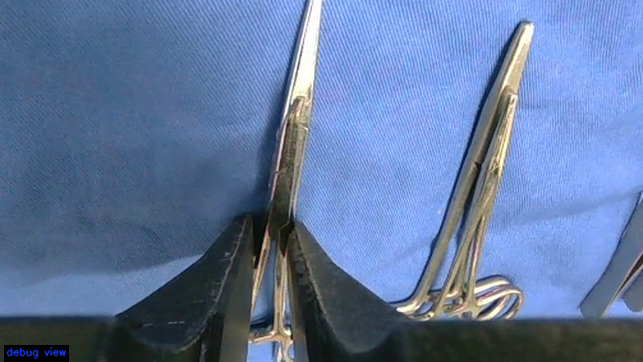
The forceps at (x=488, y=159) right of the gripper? yes
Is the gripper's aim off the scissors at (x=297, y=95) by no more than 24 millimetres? no
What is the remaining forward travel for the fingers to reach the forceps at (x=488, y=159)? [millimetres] about 12 millimetres
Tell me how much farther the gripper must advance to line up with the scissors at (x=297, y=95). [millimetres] about 5 millimetres
